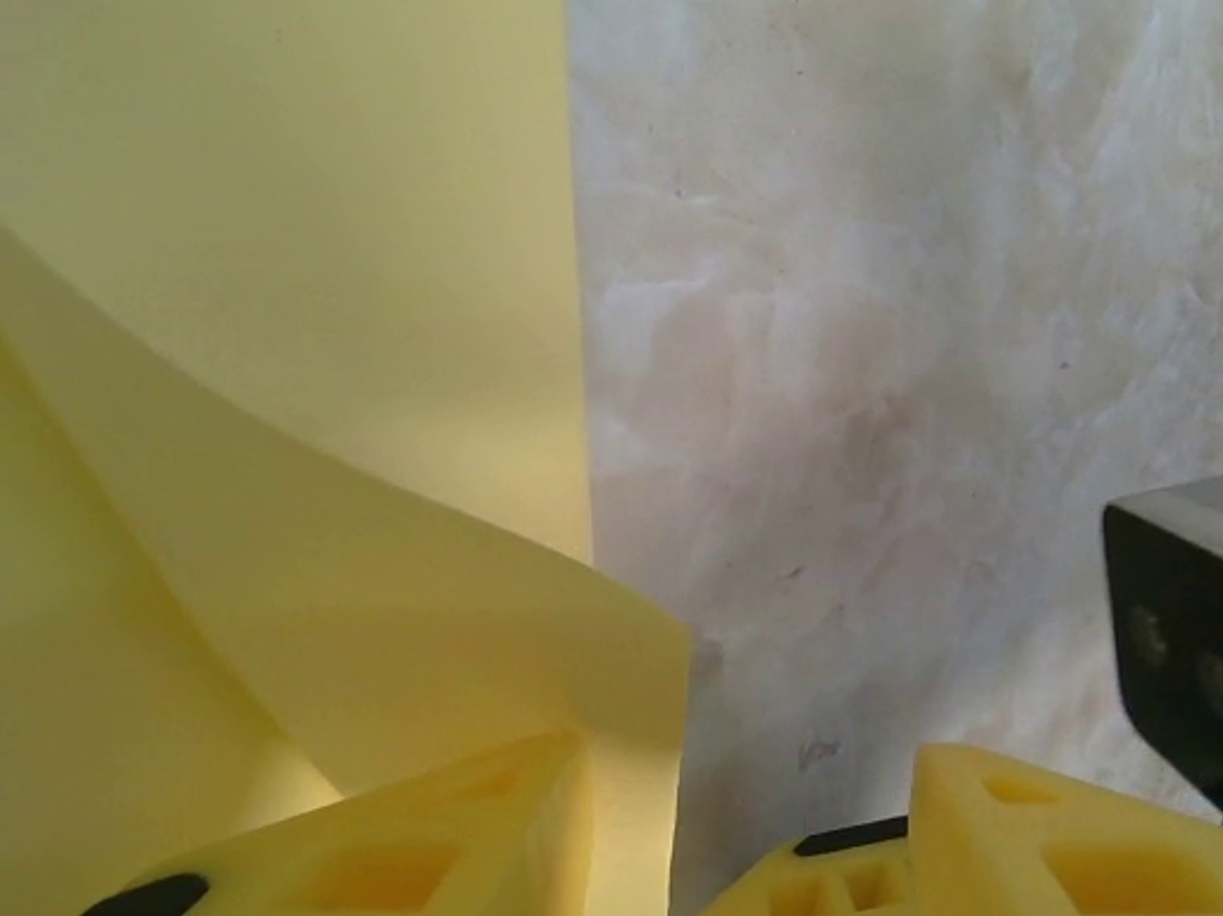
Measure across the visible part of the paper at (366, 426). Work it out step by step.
True size ≈ 5.8 cm
Edge pixels: (96, 479), (580, 386)
Size in pixels = √((580 − 96)² + (479 − 386)²) = 493 px
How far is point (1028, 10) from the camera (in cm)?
20.9
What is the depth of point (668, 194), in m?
0.137
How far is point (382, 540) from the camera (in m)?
0.111
